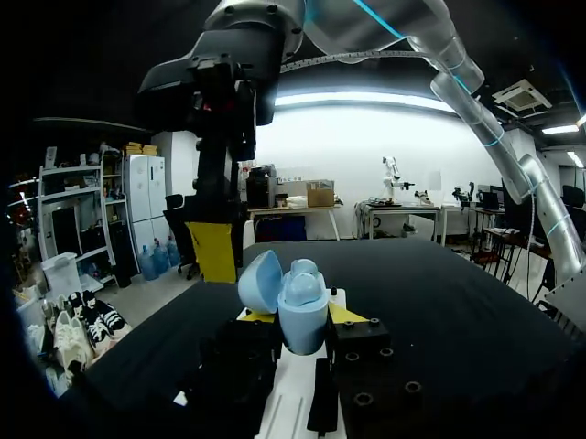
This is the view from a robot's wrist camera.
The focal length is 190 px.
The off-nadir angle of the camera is 82°.
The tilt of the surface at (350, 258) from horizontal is 0°.
